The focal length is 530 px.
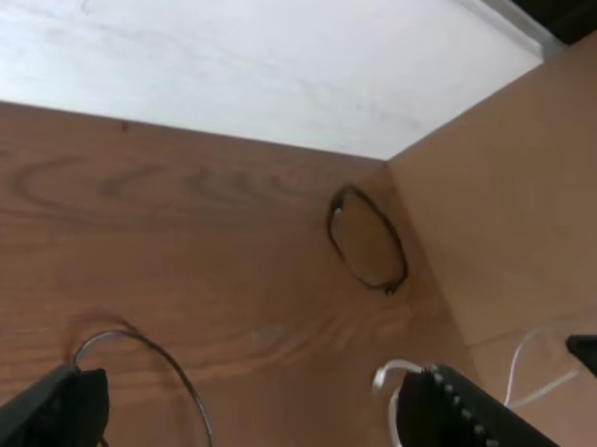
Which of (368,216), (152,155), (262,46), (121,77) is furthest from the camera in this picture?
(368,216)

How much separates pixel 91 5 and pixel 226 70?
0.672 ft

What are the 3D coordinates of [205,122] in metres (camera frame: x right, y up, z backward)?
(-0.136, 0.147, -0.759)

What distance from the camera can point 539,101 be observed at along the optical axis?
97.3 centimetres

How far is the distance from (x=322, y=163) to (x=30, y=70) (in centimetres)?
55.9

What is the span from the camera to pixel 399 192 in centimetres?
114.5

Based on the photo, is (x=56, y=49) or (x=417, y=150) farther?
(x=417, y=150)

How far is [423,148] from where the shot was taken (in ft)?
3.677

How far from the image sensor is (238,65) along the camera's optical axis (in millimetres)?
660

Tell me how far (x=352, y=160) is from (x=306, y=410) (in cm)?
53.4

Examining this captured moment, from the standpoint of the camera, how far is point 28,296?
0.490m

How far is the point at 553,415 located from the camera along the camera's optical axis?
0.960 m

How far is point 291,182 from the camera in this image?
0.881m

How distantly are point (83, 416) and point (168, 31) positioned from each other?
1.747 feet

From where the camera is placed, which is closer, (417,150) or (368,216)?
(368,216)

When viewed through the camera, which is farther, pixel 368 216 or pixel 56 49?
pixel 368 216

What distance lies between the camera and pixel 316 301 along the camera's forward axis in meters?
0.794

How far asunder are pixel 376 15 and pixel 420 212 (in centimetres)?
53.4

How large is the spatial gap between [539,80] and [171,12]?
2.347 feet

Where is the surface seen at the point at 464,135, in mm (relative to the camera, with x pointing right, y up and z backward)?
(323, 174, -1063)

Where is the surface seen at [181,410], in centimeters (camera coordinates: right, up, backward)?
(-12.5, -19.8, -55.7)

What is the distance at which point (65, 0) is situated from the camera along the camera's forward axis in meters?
0.468

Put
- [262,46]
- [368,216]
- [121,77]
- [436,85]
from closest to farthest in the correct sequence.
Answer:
[121,77], [262,46], [436,85], [368,216]
